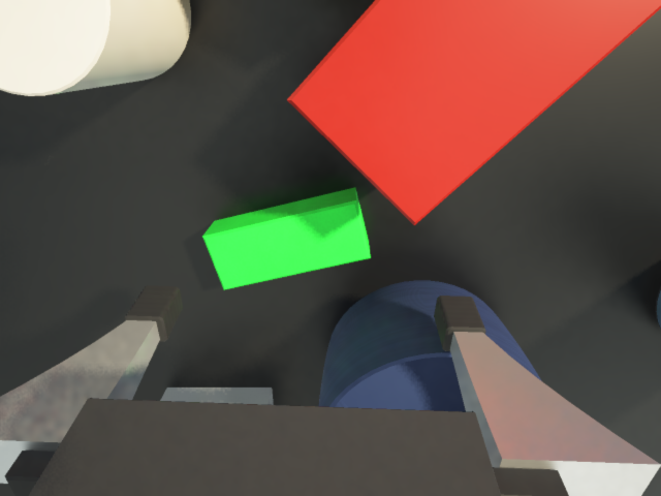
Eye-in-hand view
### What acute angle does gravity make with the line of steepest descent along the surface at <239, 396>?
0°

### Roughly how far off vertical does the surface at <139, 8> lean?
0°

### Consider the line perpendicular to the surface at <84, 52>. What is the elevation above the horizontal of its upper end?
90°

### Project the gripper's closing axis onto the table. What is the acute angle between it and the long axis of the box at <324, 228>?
16°

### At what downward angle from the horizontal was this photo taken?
66°

